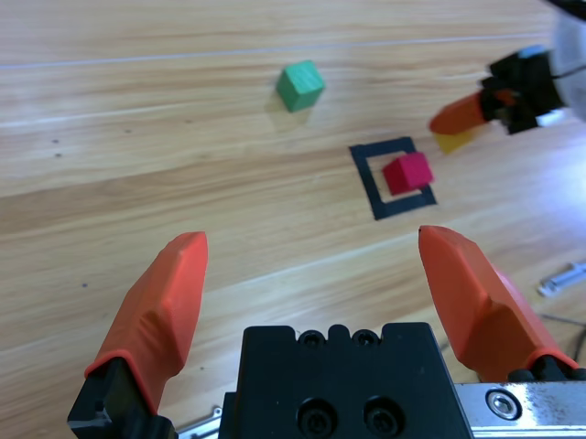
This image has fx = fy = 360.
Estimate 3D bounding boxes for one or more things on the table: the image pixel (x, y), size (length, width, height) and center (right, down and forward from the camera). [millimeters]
- green cube: [299, 85], [47, 44, 41], [7, -159, 445] mm
- red cube: [410, 172], [42, 39, 44], [144, -54, 454] mm

